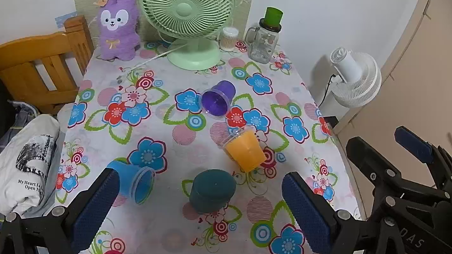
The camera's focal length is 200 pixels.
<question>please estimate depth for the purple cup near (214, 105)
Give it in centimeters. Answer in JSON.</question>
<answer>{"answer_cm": 48.6}</answer>
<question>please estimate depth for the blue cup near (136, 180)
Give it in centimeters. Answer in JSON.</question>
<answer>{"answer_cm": 29.5}</answer>
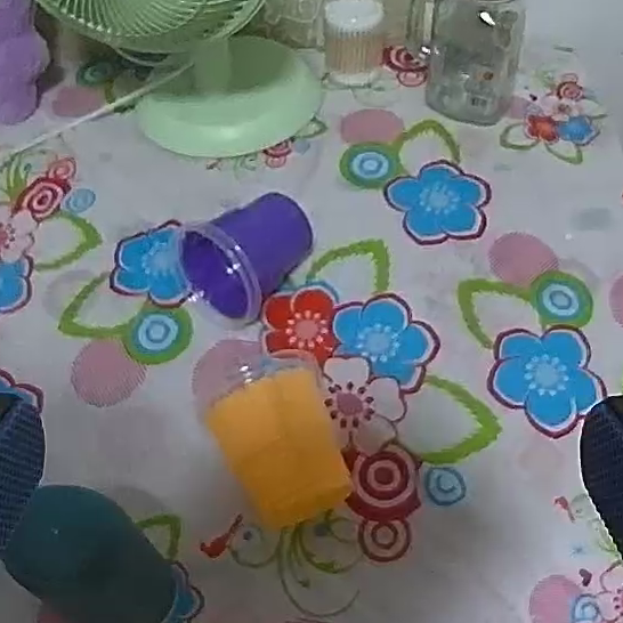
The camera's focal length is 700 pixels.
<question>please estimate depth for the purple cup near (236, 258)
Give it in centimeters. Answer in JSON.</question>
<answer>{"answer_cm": 43.0}</answer>
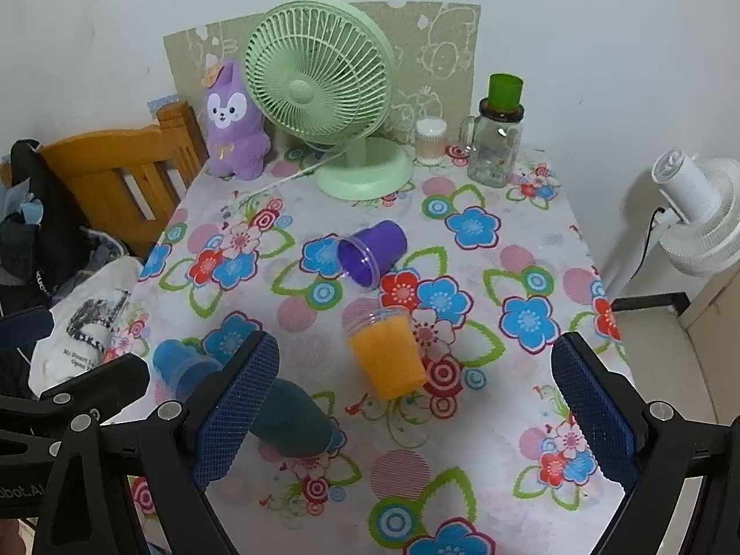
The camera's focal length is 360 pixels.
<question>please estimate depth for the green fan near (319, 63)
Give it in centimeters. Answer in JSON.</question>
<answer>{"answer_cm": 36.7}</answer>
